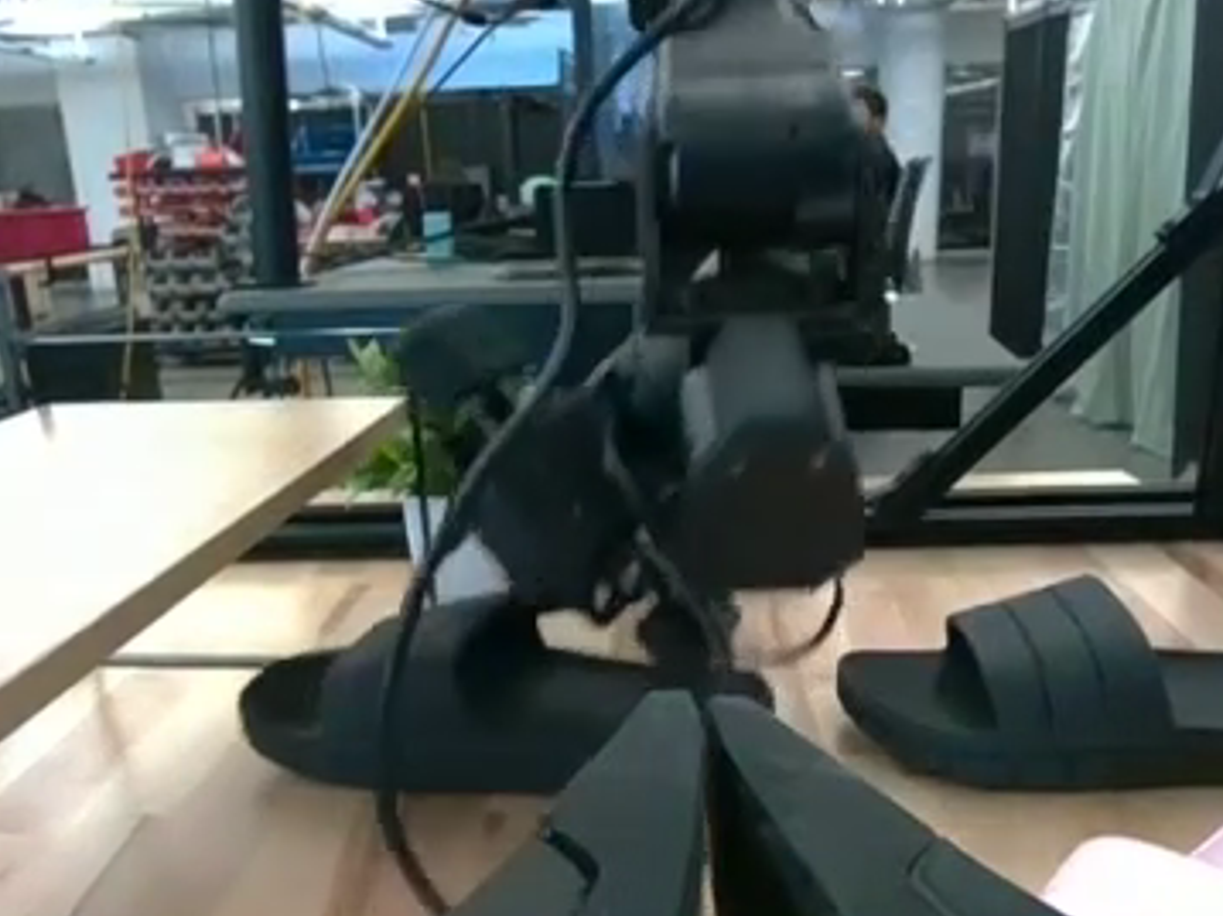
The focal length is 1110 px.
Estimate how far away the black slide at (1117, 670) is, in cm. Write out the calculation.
Actual size: about 8.2 cm
Edge pixels: (1117, 599), (1117, 787)
Size in pixels = 787 - 599 = 188 px
Depth = focal length * actual size / size in pixels = 1110 * 8.2 / 188 = 48.4 cm
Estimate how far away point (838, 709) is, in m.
0.56
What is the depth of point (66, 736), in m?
0.56
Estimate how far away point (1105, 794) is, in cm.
47.2
